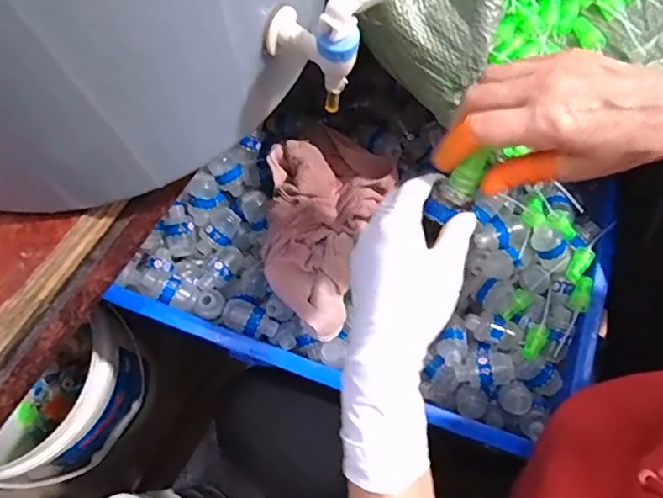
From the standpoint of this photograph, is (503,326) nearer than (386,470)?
No

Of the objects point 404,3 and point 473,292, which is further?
point 473,292

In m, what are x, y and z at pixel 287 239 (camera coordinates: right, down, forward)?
(-0.045, -0.010, 0.512)

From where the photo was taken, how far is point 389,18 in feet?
1.32

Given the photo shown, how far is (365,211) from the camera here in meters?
0.51

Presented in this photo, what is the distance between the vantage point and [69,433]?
605mm

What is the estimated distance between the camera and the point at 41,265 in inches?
14.06

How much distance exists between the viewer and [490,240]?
1.745 feet

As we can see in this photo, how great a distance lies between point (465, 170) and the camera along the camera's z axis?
1.060 feet

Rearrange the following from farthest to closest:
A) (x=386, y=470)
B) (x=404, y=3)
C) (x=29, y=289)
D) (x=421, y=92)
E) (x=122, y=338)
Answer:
(x=122, y=338) > (x=421, y=92) > (x=404, y=3) > (x=29, y=289) > (x=386, y=470)

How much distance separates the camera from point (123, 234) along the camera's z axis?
410mm

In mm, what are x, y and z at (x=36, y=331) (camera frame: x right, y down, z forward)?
(-222, 62, 374)

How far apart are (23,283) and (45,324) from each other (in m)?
0.04

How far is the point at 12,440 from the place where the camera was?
794mm

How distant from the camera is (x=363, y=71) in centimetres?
58.9

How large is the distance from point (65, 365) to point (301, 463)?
1.898 feet

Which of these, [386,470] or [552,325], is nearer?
[386,470]

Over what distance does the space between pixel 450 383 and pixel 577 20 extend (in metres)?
0.38

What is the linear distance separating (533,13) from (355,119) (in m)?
0.22

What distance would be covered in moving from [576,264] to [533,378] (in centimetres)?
12.6

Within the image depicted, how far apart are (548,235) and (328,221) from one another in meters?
0.23

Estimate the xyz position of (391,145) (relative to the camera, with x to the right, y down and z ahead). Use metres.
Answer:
(0.065, -0.114, 0.544)

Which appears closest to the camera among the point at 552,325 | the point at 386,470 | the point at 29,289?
the point at 386,470
